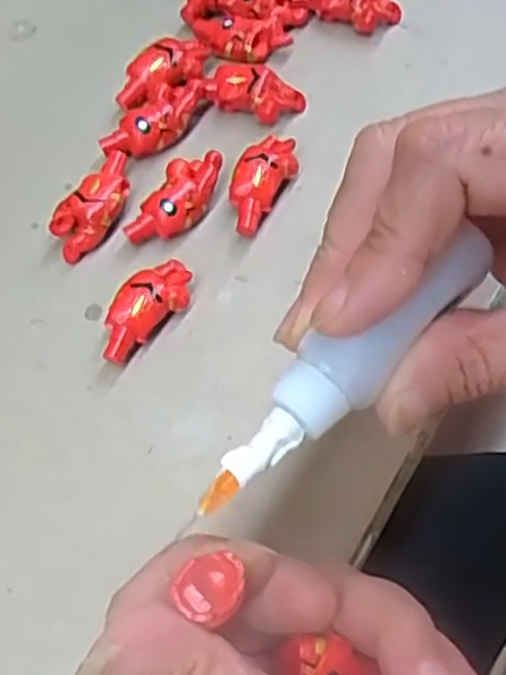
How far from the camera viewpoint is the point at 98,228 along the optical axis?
0.916 feet

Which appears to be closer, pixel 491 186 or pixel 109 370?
pixel 491 186

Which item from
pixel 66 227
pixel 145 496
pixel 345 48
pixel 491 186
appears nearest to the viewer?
pixel 491 186

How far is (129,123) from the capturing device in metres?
0.293

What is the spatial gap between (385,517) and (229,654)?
0.097 meters

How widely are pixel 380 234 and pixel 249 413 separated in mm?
106

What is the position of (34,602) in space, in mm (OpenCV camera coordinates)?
(-65, 79, 235)

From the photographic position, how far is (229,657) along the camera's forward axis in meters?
0.171

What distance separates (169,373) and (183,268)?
3.7 centimetres

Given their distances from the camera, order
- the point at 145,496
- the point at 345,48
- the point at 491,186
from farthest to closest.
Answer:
the point at 345,48 > the point at 145,496 > the point at 491,186

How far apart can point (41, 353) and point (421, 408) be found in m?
0.140

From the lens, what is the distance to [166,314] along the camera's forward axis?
26.5cm

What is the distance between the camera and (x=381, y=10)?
1.034 feet

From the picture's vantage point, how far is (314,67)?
0.314 m

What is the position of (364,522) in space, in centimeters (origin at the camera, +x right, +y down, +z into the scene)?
(3.6, 6.0, 25.5)

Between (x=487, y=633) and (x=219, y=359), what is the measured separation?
6.66 inches

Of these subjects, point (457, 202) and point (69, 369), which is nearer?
point (457, 202)

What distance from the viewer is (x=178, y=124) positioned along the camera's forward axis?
0.296 metres

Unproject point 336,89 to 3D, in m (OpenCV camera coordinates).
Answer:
(0.033, -0.097, 0.311)

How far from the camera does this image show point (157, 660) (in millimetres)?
165

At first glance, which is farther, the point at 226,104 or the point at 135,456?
the point at 226,104

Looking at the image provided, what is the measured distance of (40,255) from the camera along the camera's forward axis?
28.5 centimetres
